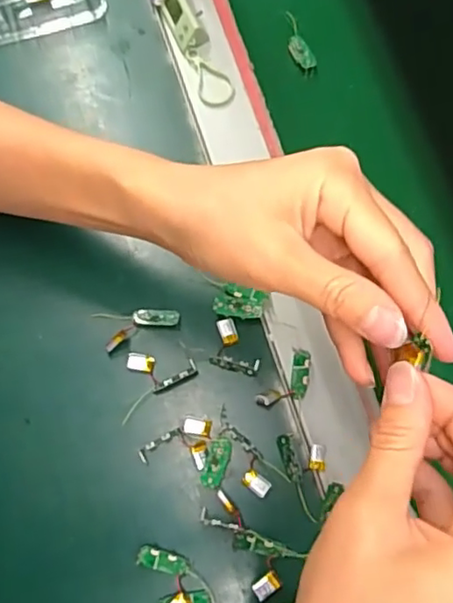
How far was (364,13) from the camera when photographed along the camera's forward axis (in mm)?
527

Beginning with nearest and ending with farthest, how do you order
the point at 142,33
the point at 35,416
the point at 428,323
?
the point at 428,323 < the point at 35,416 < the point at 142,33

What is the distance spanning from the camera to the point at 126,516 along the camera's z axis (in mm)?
337

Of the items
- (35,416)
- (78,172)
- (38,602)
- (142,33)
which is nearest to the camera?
(78,172)

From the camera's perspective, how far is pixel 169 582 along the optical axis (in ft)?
1.063

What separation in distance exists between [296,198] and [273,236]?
0.018 meters

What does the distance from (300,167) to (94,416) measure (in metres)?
0.198

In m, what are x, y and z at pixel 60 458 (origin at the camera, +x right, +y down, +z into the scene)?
(-0.097, 0.092, 0.349)

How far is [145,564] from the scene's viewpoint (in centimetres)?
32.7

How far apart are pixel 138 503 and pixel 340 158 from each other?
0.220 m

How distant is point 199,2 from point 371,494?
1.237 ft

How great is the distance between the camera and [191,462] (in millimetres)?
346

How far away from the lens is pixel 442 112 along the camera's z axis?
0.641m

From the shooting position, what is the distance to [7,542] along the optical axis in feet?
1.102

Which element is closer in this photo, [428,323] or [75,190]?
[428,323]

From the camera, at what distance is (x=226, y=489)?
0.341 m

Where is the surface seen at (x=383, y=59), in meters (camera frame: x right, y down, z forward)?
(0.137, -0.210, 0.541)

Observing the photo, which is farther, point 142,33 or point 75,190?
point 142,33

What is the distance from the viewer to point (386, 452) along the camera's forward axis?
0.211m

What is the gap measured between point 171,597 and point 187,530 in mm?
35

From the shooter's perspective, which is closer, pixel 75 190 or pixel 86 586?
pixel 75 190

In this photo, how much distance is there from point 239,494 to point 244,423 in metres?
0.041

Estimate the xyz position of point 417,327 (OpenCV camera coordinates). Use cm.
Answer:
(7.1, 1.0, 22.5)
